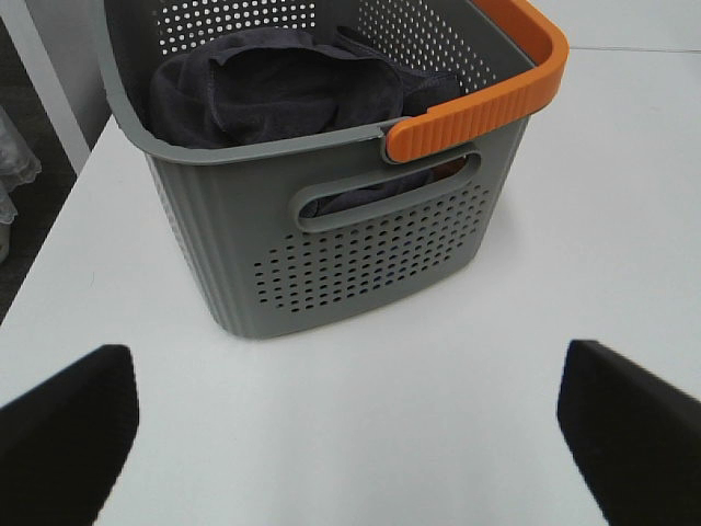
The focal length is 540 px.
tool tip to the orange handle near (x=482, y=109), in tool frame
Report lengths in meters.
Roughly 0.074 metres right, 0.035 metres up and 0.191 metres forward.

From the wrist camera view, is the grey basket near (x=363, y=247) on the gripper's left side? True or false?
False.

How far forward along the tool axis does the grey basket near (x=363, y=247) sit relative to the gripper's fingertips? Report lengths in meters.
That'd be 0.222 metres.

